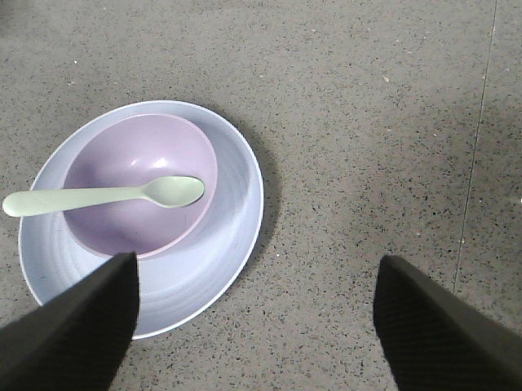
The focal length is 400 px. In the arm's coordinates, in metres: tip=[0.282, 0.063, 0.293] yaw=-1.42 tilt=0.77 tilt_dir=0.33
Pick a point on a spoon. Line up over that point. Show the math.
Spoon: at (169, 191)
Going straight down, the gripper lands at: (303, 325)
Offset right in the picture ≈ -0.121 m
Offset up in the picture ≈ 0.117 m
Picture right, in the arm's axes = (cos(yaw), sin(yaw)) = (cos(-1.42), sin(-1.42)) = (0.150, -0.989)
Picture up, in the arm's axes = (-sin(yaw), cos(yaw)) = (0.989, 0.150)
Move = offset right × picture right + offset up × picture up = -0.121 × (0.150, -0.989) + 0.117 × (0.989, 0.150) = (0.098, 0.137) m
Target = tip + move = (0.282, 0.063) + (0.098, 0.137) = (0.380, 0.200) m
Length of the move = √(0.098² + 0.137²) = 0.168 m
Already lined up (within 0.02 m)? 0.168 ≥ 0.02, so no
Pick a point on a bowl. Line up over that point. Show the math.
Bowl: at (142, 148)
Going straight down, the gripper lands at: (303, 325)
Offset right in the picture ≈ -0.154 m
Offset up in the picture ≈ 0.167 m
Picture right, in the arm's axes = (cos(yaw), sin(yaw)) = (cos(-1.42), sin(-1.42)) = (0.150, -0.989)
Picture up, in the arm's axes = (-sin(yaw), cos(yaw)) = (0.989, 0.150)
Move = offset right × picture right + offset up × picture up = -0.154 × (0.150, -0.989) + 0.167 × (0.989, 0.150) = (0.142, 0.177) m
Target = tip + move = (0.282, 0.063) + (0.142, 0.177) = (0.424, 0.240) m
Length of the move = √(0.142² + 0.177²) = 0.227 m
Already lined up (within 0.02 m)? 0.227 ≥ 0.02, so no
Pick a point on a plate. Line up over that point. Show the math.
Plate: at (183, 278)
Going straight down, the gripper lands at: (303, 325)
Offset right in the picture ≈ -0.101 m
Offset up in the picture ≈ 0.038 m
Picture right, in the arm's axes = (cos(yaw), sin(yaw)) = (cos(-1.42), sin(-1.42)) = (0.150, -0.989)
Picture up, in the arm's axes = (-sin(yaw), cos(yaw)) = (0.989, 0.150)
Move = offset right × picture right + offset up × picture up = -0.101 × (0.150, -0.989) + 0.038 × (0.989, 0.150) = (0.022, 0.106) m
Target = tip + move = (0.282, 0.063) + (0.022, 0.106) = (0.304, 0.169) m
Length of the move = √(0.022² + 0.106²) = 0.108 m
Already lined up (within 0.02 m)? 0.108 ≥ 0.02, so no
